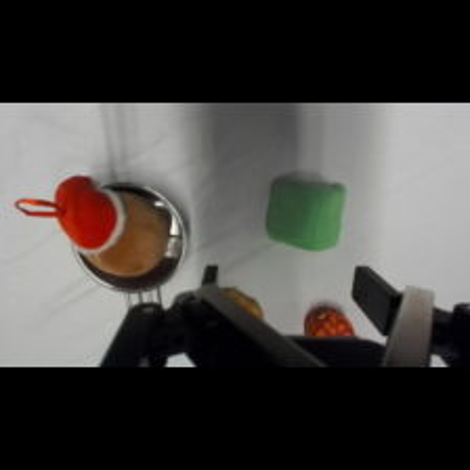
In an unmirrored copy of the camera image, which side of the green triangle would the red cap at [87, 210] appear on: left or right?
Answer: left
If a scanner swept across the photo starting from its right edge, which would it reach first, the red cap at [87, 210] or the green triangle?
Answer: the green triangle
